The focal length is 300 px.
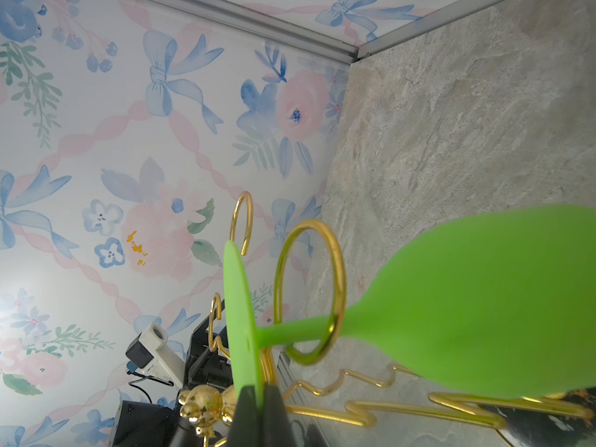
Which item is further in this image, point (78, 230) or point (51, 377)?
point (51, 377)

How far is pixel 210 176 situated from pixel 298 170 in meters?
0.21

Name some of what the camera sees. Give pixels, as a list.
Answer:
- gold ring [337,285]
- green spoon [524,299]

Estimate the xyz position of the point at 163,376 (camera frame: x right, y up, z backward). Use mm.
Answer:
(-182, -194, -374)

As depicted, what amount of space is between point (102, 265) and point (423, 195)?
2.013 ft

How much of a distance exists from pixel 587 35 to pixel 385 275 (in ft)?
1.13

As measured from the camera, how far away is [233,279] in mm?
113

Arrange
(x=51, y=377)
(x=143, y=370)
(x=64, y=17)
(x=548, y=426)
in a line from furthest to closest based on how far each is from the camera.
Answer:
1. (x=51, y=377)
2. (x=64, y=17)
3. (x=143, y=370)
4. (x=548, y=426)

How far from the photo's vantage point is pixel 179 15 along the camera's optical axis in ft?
1.82

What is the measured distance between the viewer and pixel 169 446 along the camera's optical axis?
37.9 cm

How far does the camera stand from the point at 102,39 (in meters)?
0.51

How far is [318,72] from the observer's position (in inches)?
27.28

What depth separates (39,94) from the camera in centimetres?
48.1

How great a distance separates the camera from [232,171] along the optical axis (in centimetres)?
66.2

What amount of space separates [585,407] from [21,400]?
0.93 m

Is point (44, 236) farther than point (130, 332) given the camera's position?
No

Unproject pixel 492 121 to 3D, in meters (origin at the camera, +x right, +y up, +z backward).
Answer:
(0.222, 0.110, -0.382)

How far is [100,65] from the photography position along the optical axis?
0.52m
